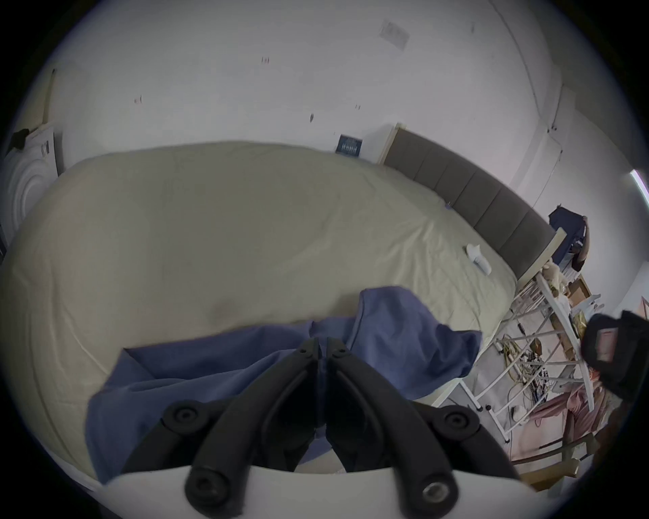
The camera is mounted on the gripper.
Prompt: Looking at this photo, is the surface at column 297, row 321 farther from the camera than the surface at column 367, row 174?
Response: Nope

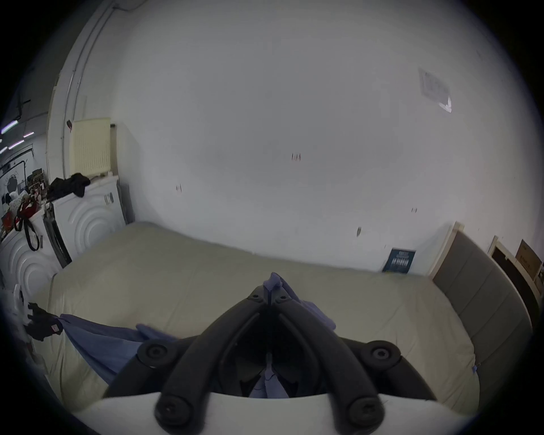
Prompt: Looking at this photo, is the surface at column 347, row 84 farther from the camera than the surface at column 365, row 253?
Response: Nope

